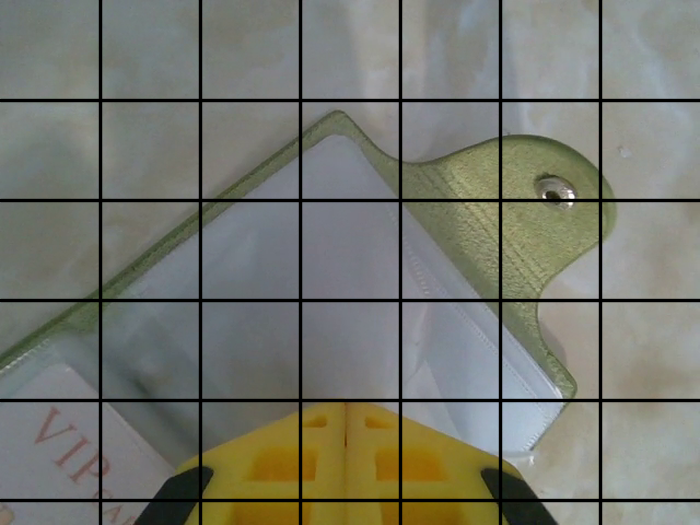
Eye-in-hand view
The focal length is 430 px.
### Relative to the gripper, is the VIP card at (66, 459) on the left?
Yes.

